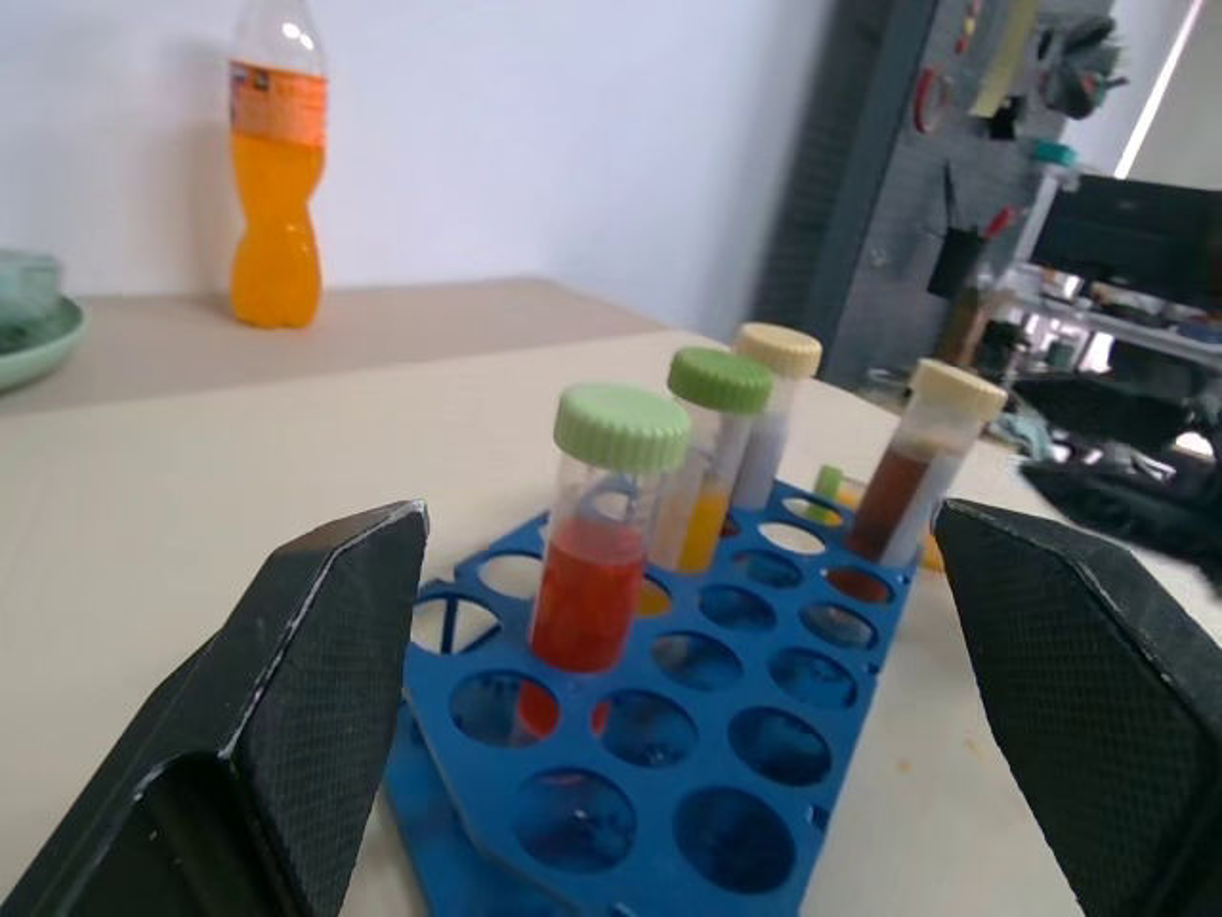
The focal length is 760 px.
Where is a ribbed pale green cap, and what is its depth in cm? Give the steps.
Location: (617, 428)
Edge pixels: (556, 415), (685, 441)
Span in pixels = sqrt((685 - 556)**2 + (441 - 415)**2) = 132 px
Actual span ~ 3.2 cm
Depth = focal length * actual span / span in pixels = 760 * 3.2 / 132 = 18.4 cm
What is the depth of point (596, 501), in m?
0.189
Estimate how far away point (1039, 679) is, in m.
0.077
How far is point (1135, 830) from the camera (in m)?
0.065
